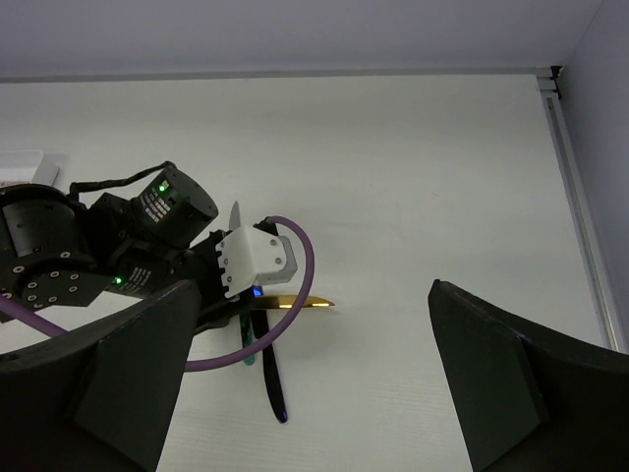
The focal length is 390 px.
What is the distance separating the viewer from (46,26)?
0.665 meters

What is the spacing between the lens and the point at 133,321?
0.099 m

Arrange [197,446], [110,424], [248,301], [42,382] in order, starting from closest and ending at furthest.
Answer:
[42,382] → [110,424] → [248,301] → [197,446]

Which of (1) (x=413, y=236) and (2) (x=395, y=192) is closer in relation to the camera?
(1) (x=413, y=236)

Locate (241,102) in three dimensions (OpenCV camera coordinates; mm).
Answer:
(-119, -224, 658)

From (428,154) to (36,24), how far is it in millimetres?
699

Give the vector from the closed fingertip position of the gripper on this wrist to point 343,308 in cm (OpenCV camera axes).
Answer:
(4.0, 7.0, 32.9)

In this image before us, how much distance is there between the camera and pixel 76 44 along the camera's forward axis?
693 mm

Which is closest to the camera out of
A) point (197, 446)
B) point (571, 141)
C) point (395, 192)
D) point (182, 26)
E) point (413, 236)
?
point (197, 446)

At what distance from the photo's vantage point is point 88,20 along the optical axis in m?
0.648

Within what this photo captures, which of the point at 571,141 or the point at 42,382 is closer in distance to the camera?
the point at 42,382

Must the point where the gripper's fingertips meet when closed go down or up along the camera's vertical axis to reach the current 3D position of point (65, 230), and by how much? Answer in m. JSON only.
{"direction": "up", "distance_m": 0.023}

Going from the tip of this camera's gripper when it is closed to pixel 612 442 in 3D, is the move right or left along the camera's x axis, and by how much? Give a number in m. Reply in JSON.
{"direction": "right", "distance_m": 0.046}

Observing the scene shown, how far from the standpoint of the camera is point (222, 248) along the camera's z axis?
1.249 feet

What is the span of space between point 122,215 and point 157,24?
1.650ft

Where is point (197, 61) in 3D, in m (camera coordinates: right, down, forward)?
(-0.209, -0.316, 0.704)

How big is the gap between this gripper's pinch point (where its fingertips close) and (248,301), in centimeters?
24.8

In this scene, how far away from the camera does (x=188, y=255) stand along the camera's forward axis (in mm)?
359

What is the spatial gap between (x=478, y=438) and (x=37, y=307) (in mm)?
273

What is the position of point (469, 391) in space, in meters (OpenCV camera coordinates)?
(0.045, 0.045, 0.110)

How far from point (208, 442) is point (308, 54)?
0.604 m

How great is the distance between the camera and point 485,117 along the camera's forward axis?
1.948 ft

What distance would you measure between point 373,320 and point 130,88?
0.600 m

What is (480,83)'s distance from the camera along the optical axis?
627mm

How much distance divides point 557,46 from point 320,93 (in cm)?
38.6

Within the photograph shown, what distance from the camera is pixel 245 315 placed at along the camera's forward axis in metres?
0.482

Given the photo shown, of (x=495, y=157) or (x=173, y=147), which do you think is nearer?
(x=495, y=157)
